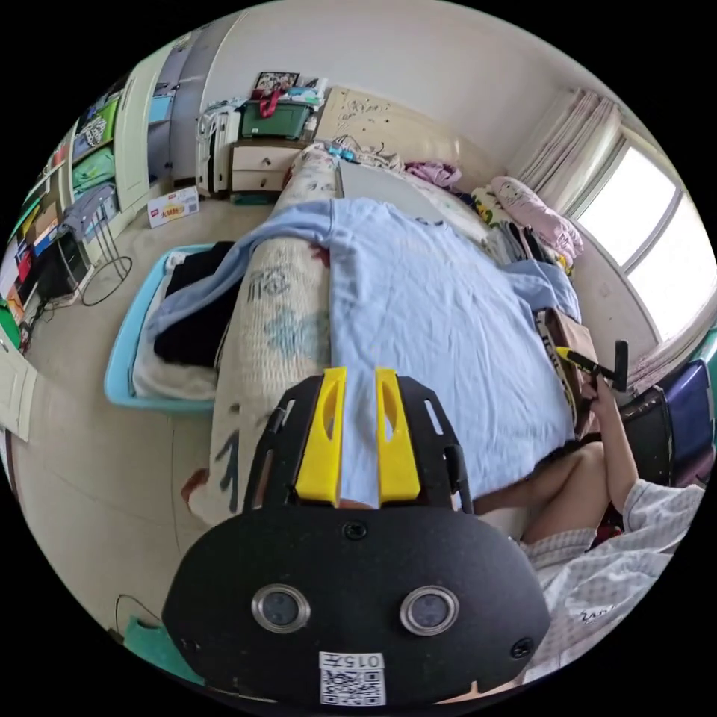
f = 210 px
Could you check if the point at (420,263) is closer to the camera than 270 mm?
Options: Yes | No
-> No
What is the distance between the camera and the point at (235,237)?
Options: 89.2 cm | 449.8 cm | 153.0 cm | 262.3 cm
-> 89.2 cm
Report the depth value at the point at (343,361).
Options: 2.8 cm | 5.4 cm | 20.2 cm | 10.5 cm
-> 20.2 cm
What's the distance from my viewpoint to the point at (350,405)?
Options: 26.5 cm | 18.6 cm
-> 18.6 cm
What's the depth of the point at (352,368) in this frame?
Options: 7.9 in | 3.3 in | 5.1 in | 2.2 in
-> 7.9 in
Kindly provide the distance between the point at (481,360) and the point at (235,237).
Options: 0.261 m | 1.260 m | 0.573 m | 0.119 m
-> 1.260 m
